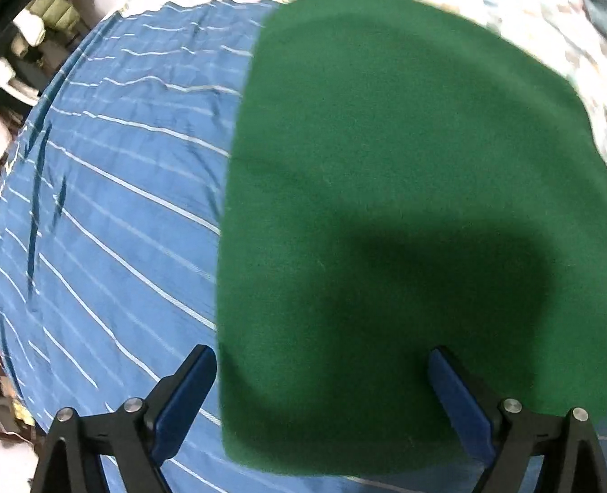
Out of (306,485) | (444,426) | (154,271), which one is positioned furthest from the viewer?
(154,271)

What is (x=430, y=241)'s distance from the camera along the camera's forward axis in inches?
4.88

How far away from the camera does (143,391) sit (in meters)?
0.181

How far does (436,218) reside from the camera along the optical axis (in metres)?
0.125

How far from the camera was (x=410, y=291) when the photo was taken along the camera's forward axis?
12.2 centimetres

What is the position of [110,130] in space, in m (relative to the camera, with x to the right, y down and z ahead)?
(-0.244, -0.151, 0.261)

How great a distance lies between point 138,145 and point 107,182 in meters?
0.053

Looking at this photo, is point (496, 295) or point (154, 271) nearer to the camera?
point (496, 295)

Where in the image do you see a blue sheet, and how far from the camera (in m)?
(107, 215), 0.229 m

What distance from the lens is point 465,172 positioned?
0.125m

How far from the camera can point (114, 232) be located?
0.730 feet

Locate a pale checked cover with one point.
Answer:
[539,22]

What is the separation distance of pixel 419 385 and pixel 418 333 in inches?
1.04

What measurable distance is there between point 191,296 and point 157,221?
7.5 cm

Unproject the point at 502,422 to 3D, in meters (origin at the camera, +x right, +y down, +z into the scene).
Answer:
(0.062, 0.054, 0.056)

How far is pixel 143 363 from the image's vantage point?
187 millimetres

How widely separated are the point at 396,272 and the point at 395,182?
0.149 ft

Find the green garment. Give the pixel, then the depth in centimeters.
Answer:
(408, 215), 12.8 centimeters

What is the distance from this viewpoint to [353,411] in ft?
0.373
